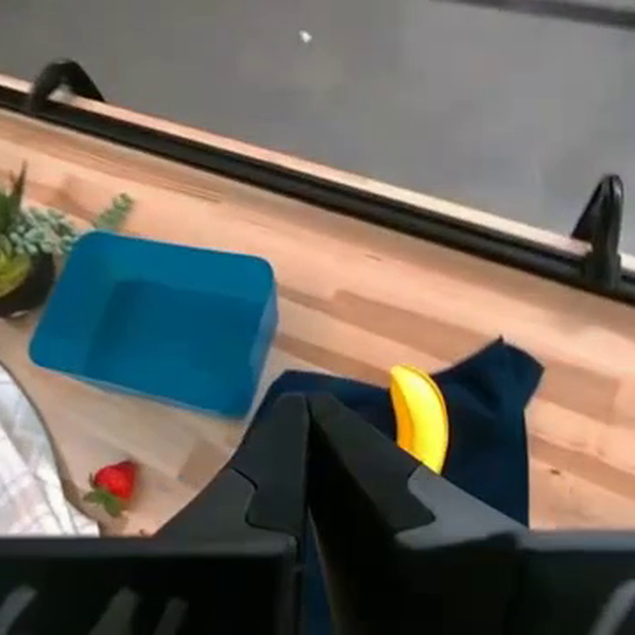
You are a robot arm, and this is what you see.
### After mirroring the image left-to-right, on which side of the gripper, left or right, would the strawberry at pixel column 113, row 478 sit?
right

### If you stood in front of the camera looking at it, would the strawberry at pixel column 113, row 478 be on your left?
no

